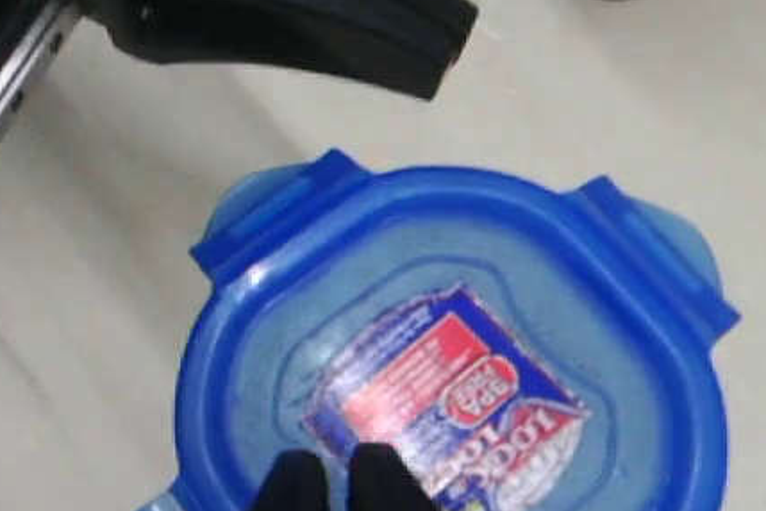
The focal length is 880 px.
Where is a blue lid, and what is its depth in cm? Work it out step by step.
Position in the image: (570, 326)
Edge pixels: (176, 403), (727, 455)
Size in the image = sqrt((727 - 176)**2 + (455 - 403)**2) = 553 px
Real size ~ 8.4 cm
Distance from the camera = focal length * real size / size in the image = 880 * 8.4 / 553 = 13.4 cm
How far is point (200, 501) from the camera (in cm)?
13.5
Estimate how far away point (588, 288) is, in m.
0.140
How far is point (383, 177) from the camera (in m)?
0.146
